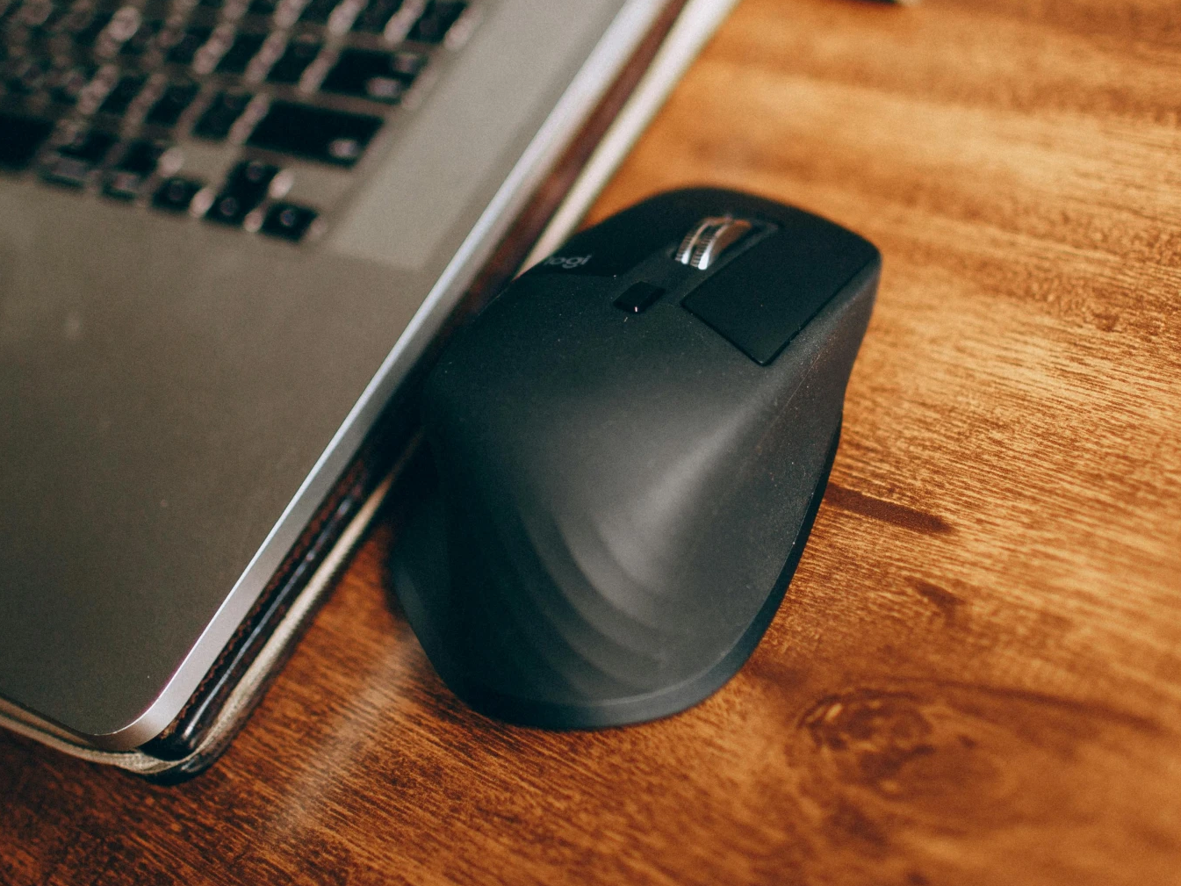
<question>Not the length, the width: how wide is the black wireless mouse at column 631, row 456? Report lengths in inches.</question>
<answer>2.9 inches</answer>
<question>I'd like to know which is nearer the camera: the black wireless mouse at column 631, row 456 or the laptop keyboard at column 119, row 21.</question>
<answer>the black wireless mouse</answer>
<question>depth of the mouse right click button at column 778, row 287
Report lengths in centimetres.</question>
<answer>23.4 centimetres</answer>
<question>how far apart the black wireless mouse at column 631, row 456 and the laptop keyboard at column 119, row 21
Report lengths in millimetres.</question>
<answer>239 millimetres</answer>
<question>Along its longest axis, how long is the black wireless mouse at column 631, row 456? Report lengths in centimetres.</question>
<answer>10.6 centimetres</answer>
